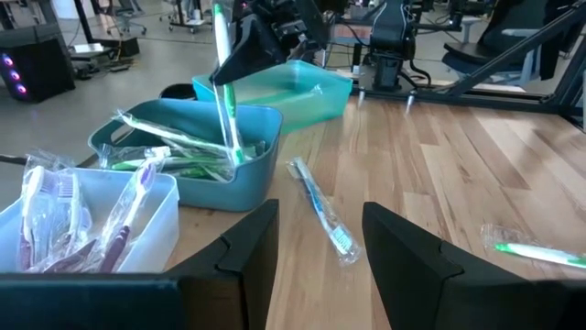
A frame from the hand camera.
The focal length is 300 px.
Input: Moving the toothbrush located at 548,255 which way, left or right, would make it more off-centre in the picture?
Output: Right.
Input: Suppose the toothbrush located at 548,255 is slid to the right in the camera's view while the gripper stays still. Relative to the gripper, is the toothbrush located at 548,255 moving away from it or toward it?
Output: Away from it.
